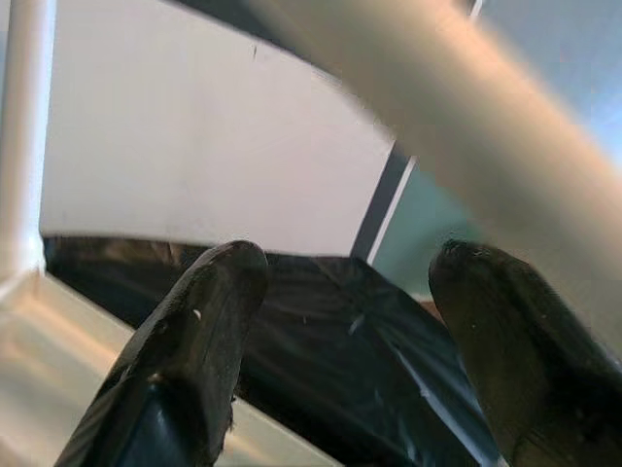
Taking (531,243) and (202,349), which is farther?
(531,243)

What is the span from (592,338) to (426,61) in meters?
0.07

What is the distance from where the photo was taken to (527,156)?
0.289 feet

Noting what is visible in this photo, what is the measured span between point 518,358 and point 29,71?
1.390ft

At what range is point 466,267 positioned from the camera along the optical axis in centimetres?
8.2

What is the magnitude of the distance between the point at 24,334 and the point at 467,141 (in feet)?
1.30

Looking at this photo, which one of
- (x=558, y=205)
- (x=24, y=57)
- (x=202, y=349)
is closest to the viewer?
(x=202, y=349)

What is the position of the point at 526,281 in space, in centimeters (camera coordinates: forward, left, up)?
(7.0, -3.7, -0.9)

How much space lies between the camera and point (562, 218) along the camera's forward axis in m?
0.09

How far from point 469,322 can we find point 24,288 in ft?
1.43

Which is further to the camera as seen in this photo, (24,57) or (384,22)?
(24,57)

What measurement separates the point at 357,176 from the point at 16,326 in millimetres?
677

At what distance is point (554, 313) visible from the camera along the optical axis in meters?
0.06

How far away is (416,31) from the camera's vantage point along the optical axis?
0.09 meters

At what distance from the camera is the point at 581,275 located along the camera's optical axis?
9.2cm

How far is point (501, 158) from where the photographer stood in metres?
0.09

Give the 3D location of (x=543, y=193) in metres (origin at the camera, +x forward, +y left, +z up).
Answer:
(0.088, -0.051, 0.009)

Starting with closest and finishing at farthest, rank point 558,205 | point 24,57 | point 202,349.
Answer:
point 202,349, point 558,205, point 24,57

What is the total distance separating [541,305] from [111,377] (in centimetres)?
6.9

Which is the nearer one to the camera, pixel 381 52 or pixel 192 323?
pixel 192 323

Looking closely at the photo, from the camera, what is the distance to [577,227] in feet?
0.29

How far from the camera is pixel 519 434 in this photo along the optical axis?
66 mm

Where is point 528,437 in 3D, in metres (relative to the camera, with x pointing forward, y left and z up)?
(0.065, -0.035, -0.034)
